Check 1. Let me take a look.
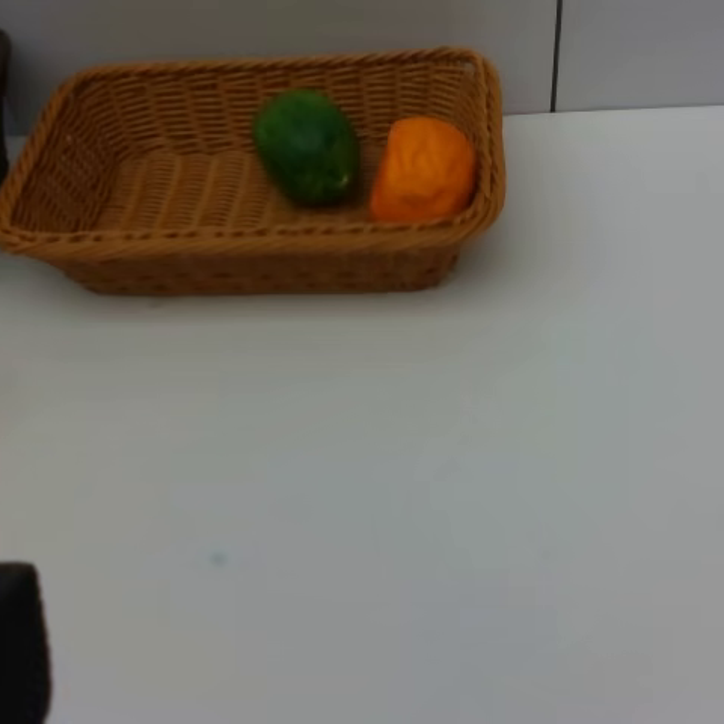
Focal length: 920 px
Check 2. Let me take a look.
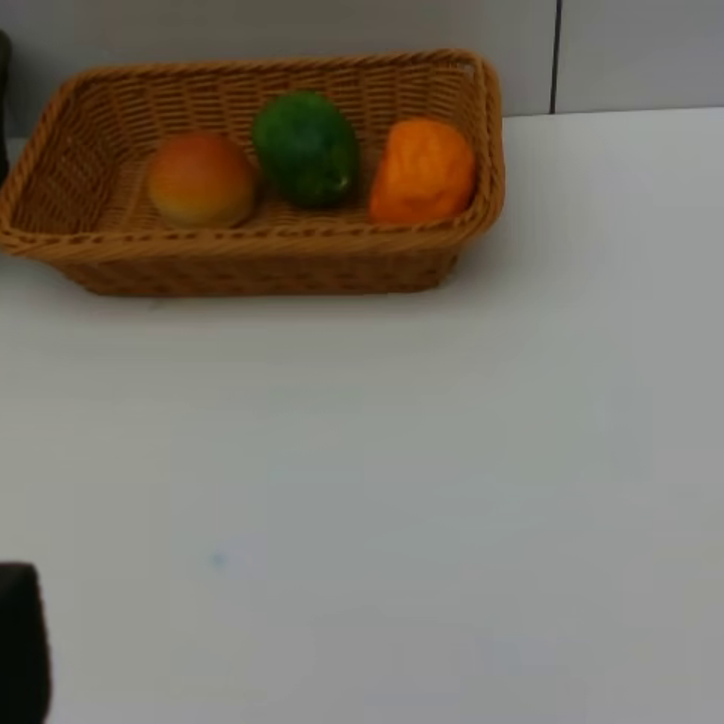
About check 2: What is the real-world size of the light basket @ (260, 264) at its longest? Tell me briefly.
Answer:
around 303 millimeters
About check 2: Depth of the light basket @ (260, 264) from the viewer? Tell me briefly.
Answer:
The camera is 549 millimeters from the light basket @ (260, 264).
